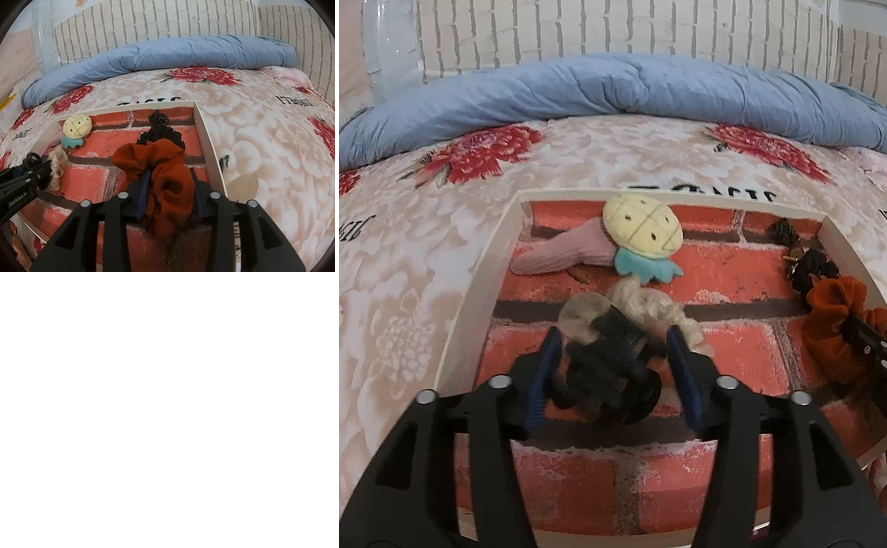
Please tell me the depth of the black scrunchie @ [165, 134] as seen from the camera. 0.175 m
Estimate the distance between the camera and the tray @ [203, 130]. 0.169 m
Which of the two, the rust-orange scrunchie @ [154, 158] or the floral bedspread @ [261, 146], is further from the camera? the floral bedspread
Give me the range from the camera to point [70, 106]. 0.362 m
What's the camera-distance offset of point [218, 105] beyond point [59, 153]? 0.104 m
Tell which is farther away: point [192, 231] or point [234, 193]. point [234, 193]
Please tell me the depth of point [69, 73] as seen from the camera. 0.486 m
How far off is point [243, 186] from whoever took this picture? 0.125 m
